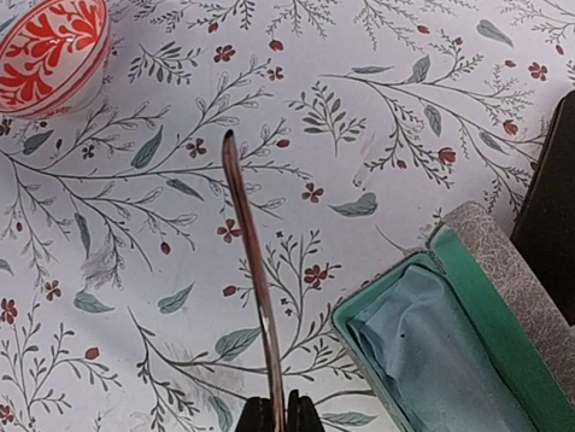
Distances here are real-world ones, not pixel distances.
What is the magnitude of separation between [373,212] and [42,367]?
9.41 inches

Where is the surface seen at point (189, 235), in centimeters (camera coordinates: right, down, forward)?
(-6.0, 1.2, 24.7)

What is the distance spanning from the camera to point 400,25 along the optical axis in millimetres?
276

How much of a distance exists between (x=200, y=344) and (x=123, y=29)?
26.6 centimetres

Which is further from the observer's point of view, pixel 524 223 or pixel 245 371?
pixel 245 371

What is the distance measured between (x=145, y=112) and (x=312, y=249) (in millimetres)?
156

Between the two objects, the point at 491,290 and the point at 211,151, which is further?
the point at 211,151

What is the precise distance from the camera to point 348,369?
213mm

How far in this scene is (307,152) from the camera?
0.254 metres

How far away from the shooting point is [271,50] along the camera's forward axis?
0.925ft

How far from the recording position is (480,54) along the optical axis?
261 mm

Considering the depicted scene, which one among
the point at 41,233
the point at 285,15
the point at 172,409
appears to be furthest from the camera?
the point at 285,15

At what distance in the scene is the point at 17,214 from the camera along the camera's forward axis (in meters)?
0.269

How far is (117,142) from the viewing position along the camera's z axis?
275mm

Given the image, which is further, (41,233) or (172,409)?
(41,233)

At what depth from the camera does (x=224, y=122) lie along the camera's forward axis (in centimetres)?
26.8

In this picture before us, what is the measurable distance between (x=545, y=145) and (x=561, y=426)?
159 mm

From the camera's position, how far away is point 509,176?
23.3 cm

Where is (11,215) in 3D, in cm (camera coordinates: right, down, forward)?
(-21.4, 0.1, 27.0)

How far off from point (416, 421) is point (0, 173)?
13.80 inches

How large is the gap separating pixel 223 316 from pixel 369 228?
9.8 cm

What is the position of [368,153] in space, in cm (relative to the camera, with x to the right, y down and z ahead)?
(5.0, -3.8, 24.9)

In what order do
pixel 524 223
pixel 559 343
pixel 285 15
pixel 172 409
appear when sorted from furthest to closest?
pixel 285 15, pixel 172 409, pixel 524 223, pixel 559 343
